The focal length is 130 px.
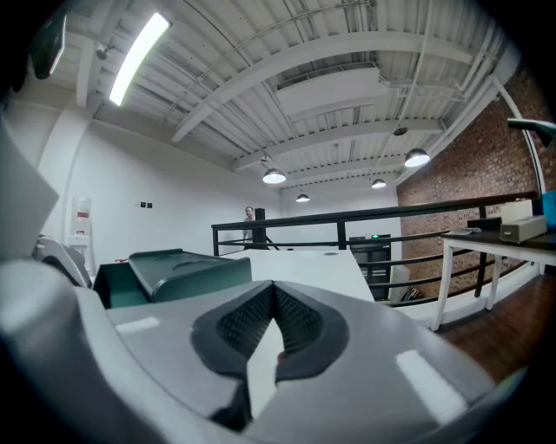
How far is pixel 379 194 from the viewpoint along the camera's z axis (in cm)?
426.9

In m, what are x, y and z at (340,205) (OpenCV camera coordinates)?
(2.391, -0.538, 4.787)

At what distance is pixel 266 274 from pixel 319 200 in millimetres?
5061

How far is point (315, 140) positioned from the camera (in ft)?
7.519

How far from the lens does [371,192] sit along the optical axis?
4.371m

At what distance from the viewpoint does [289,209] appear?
558.1 cm

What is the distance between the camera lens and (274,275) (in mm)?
409

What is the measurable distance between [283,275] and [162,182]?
8.064ft

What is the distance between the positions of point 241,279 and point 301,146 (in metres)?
2.731

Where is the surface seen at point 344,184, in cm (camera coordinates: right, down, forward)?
(256.5, -138.3, 468.5)

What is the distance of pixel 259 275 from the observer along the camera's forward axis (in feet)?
1.353

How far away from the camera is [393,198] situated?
4.084 m

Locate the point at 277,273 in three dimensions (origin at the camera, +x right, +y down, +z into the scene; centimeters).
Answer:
(-0.3, 18.4, 42.7)

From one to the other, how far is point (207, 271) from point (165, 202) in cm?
238.1

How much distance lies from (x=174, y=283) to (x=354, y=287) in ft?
1.161

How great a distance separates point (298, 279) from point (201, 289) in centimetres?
26.8

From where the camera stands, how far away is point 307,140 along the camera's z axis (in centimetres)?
235.8

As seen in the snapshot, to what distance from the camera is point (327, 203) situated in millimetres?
4975
